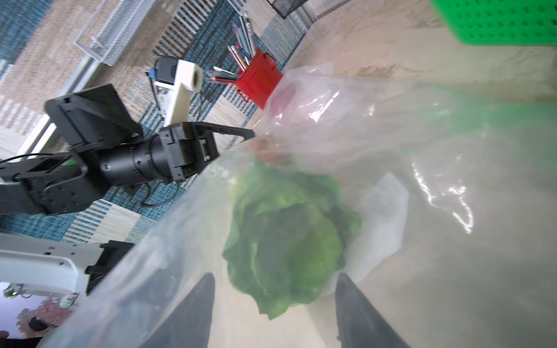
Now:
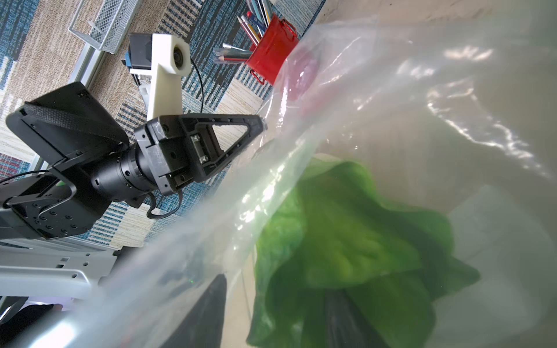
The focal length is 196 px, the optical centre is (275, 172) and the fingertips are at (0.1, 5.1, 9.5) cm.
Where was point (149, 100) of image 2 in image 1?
[165, 107]
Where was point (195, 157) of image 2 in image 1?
[200, 155]
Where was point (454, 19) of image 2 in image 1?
[381, 68]
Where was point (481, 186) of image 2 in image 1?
[386, 175]
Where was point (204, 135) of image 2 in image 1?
[209, 139]
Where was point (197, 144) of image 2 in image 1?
[203, 146]
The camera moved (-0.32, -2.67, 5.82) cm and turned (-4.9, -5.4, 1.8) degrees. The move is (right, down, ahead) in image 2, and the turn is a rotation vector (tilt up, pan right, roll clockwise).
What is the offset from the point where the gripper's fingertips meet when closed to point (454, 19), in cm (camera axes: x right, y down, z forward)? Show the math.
Match in image 1: (381, 68)
Lens distortion: small
Without the rotation = (381, 68) rotated by (4.9, 5.4, -1.8) degrees = (409, 34)
Shift in x = 409 - 454 = -45 px
Pixels from centre = 409 - 275 = 134 px
Depth = (focal length × move right - pixels from centre × move ahead) / shift = (196 × (-0.32) - 134 × 5.82) / (-45) = (-62.72 - 779.88) / (-45) = -842.6 / (-45) = 18.7 cm
Right of the camera ≈ 17.2 cm
Down from the camera ≈ -13.7 cm
From the fingertips = (right, down, depth) - fingertips = (17.2, -13.7, 18.7) - (0.1, 5.1, 9.5) = (17.1, -18.8, 9.2) cm
If I closed now, would that point be between the fingertips? no
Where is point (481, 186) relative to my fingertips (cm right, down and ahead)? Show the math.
Match in image 1: (386, 175)
Lens distortion: small
Without the rotation = (386, 175) rotated by (4.9, 5.4, -1.8) degrees = (412, 154)
Shift in x = 412 - 481 = -69 px
Pixels from centre = 412 - 275 = 137 px
Depth = (focal length × move right - pixels from centre × move ahead) / shift = (196 × (-0.32) - 137 × 5.82) / (-69) = (-62.72 - 797.34) / (-69) = -860.06 / (-69) = 12.5 cm
Right of the camera = (x - centre x) × depth / focal length = (481 - 275) × 12.5 / 196 = 13.1 cm
Down from the camera = (y - centre y) × depth / focal length = (186 - 172) × 12.5 / 196 = 0.9 cm
From the fingertips = (right, down, depth) - fingertips = (13.1, 0.9, 12.5) - (0.1, 5.1, 9.5) = (13.0, -4.2, 3.0) cm
If I closed now, would that point be between the fingertips? no
